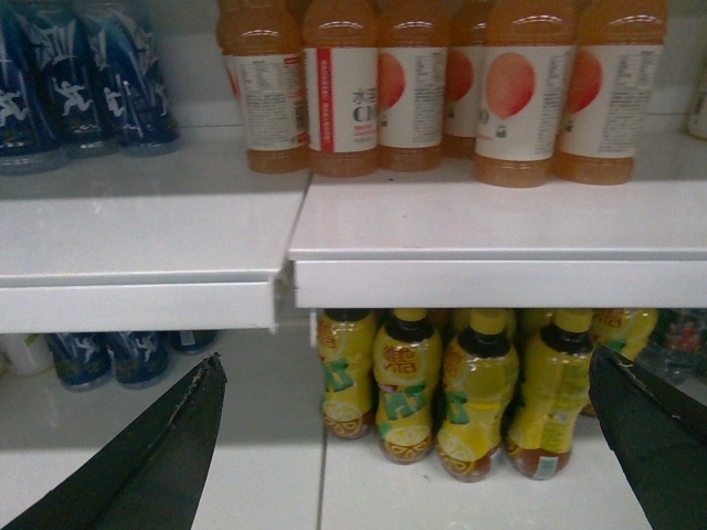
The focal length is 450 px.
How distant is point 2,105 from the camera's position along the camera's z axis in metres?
0.418

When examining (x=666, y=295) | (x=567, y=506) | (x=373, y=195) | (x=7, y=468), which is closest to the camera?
(x=666, y=295)

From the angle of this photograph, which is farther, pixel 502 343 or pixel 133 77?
pixel 133 77

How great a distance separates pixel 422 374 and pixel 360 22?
309 millimetres

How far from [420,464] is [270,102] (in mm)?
407

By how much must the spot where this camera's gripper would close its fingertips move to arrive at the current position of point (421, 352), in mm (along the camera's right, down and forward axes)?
(46, 50, 310)

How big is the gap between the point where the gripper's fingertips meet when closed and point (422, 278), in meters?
0.176

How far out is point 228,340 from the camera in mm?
685

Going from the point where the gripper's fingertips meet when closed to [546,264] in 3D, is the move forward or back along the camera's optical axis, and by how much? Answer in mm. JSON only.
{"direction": "forward", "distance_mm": 166}

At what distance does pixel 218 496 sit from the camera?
0.464 metres

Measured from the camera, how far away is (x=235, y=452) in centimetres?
51.0

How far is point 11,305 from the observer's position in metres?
0.270

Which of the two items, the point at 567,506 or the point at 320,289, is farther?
the point at 567,506

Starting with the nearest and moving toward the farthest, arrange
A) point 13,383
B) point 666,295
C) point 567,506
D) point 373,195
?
1. point 666,295
2. point 373,195
3. point 567,506
4. point 13,383

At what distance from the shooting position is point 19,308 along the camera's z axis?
0.890ft

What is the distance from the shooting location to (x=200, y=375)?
0.292ft

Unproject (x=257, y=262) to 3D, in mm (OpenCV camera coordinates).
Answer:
(-66, -8, 280)

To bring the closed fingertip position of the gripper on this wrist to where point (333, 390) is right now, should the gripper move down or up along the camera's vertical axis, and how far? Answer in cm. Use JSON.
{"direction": "down", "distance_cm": 10.4}

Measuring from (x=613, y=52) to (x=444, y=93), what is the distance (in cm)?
13.2

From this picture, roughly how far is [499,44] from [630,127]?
0.408 ft

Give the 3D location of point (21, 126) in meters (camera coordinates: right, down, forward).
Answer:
(-0.334, -0.146, 0.432)

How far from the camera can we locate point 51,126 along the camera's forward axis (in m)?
0.459

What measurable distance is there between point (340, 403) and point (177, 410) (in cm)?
42.7

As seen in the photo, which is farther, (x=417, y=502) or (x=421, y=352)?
(x=417, y=502)

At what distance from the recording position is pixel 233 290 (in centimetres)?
26.9

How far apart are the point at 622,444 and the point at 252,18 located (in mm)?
409

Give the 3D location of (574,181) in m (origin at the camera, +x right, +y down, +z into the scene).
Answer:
(0.182, -0.080, 0.377)
